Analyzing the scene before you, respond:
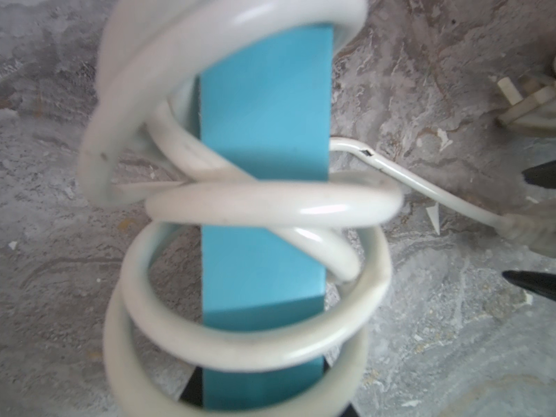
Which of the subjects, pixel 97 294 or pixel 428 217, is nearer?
pixel 97 294

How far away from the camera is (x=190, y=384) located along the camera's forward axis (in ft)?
0.216

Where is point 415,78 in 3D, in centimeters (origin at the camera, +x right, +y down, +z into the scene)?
(8.7, -7.8, 15.9)

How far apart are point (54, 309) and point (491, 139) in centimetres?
27.6

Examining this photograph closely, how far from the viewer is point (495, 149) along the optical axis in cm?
17.2

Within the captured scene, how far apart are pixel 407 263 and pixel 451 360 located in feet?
0.219

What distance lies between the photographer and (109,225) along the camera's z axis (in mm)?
111

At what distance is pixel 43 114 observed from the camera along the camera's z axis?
0.349ft

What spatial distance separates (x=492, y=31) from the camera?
176mm

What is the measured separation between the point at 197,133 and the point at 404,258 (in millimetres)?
143

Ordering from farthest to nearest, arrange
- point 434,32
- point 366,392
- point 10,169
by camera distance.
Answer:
point 434,32 → point 366,392 → point 10,169

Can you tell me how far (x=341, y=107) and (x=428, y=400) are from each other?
17.9 cm

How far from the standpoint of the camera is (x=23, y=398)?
99 millimetres

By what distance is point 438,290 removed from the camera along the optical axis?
15.6cm

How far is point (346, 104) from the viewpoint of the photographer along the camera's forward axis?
146mm

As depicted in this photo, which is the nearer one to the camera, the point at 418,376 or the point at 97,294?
the point at 97,294

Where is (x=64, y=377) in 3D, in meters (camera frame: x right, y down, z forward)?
(-0.103, 0.076, 0.103)

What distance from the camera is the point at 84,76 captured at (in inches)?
4.39

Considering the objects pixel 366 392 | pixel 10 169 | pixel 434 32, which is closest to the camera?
pixel 10 169

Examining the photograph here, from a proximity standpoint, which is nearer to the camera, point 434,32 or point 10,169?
point 10,169

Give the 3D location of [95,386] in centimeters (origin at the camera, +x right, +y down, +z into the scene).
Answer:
(-9.0, 8.2, 10.6)

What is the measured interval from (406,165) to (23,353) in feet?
0.740
